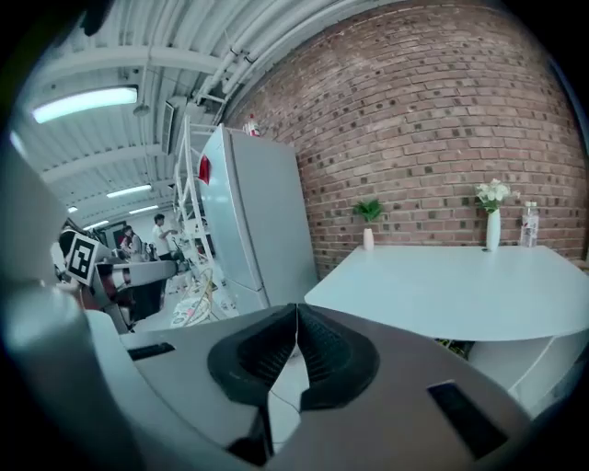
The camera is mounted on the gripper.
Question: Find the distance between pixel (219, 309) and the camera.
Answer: 151.1 centimeters.

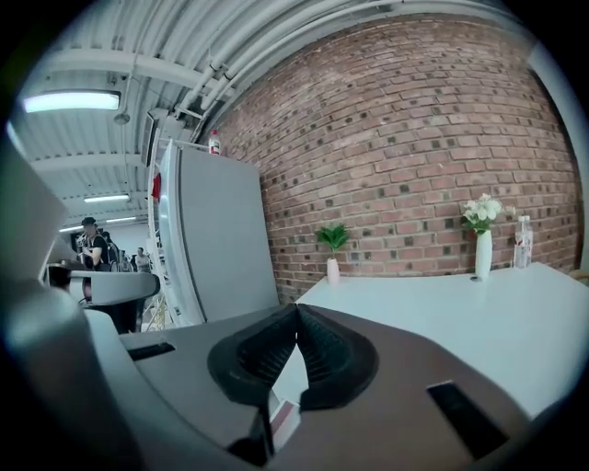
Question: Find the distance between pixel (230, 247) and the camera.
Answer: 66.8 centimeters.

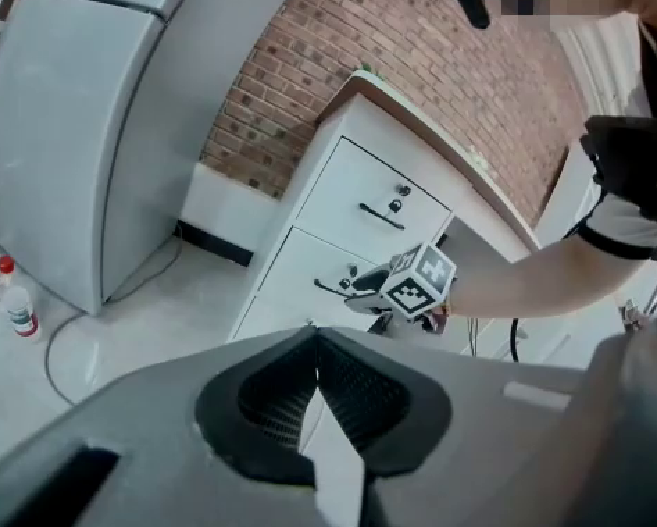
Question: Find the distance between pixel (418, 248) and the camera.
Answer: 28.6 centimeters.

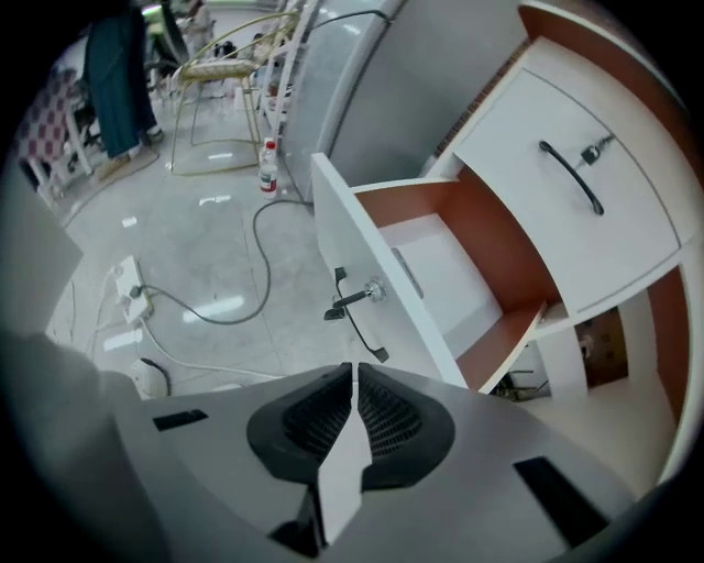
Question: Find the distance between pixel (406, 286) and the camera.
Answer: 10.2 centimeters.

